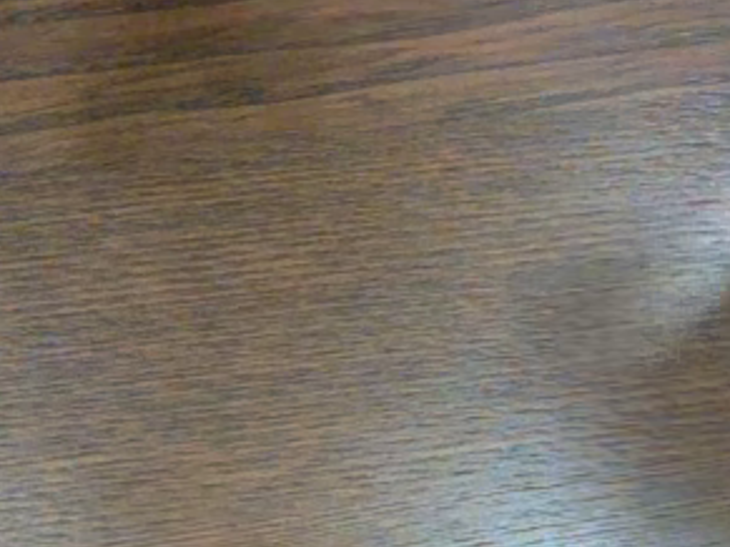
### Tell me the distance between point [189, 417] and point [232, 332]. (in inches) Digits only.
0.7

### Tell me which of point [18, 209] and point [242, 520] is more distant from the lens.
point [242, 520]

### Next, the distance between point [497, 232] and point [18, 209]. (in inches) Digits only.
3.0

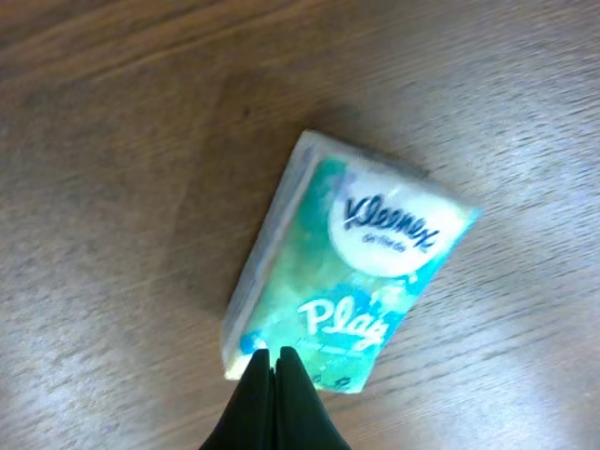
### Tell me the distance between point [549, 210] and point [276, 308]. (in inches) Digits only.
4.4

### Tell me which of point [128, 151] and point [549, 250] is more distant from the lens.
point [549, 250]

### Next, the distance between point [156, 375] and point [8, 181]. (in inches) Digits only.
3.3

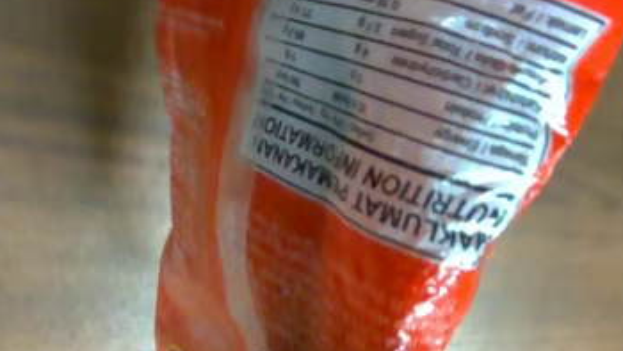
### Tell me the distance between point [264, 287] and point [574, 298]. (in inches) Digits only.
10.0

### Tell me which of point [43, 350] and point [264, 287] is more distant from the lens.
point [43, 350]

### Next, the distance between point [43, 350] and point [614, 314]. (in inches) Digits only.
10.8

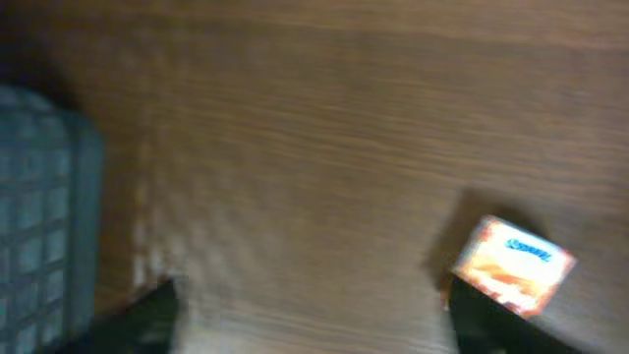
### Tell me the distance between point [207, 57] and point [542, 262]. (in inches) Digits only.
11.7

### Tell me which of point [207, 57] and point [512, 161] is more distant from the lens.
point [207, 57]

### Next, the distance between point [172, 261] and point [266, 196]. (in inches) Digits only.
4.7

